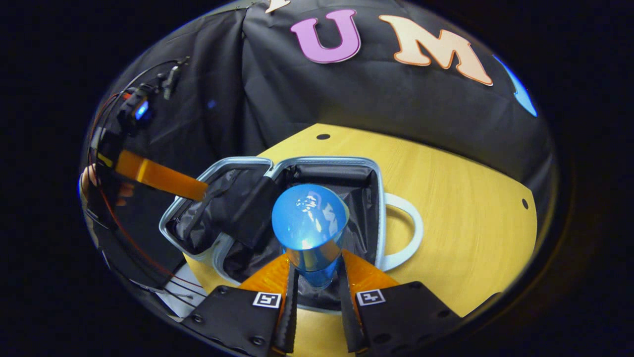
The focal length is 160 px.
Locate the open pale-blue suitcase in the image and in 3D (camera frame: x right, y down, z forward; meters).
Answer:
(379, 208), at (0.099, 0.045, 0.233)

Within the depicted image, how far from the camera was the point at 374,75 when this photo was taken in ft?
1.308

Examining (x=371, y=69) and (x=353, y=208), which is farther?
(x=371, y=69)

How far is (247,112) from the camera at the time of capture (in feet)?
2.408

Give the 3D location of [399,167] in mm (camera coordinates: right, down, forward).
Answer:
(235, -53, 405)

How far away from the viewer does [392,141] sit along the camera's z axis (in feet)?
1.718

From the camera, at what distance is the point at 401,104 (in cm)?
42.8

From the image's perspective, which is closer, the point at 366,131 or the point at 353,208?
the point at 353,208

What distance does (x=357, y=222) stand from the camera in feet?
0.938

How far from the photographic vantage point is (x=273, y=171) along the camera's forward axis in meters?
0.330

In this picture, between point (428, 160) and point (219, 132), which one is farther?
point (219, 132)

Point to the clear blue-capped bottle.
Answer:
(310,225)

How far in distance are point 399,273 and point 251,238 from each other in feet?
0.852

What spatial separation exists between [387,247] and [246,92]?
93.3cm

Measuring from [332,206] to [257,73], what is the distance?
882mm

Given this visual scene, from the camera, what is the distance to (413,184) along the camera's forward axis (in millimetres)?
349

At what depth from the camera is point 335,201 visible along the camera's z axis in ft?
0.258

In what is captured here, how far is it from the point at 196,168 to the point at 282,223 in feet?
2.528

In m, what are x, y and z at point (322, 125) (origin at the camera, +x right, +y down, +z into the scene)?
(0.027, -0.315, 0.704)
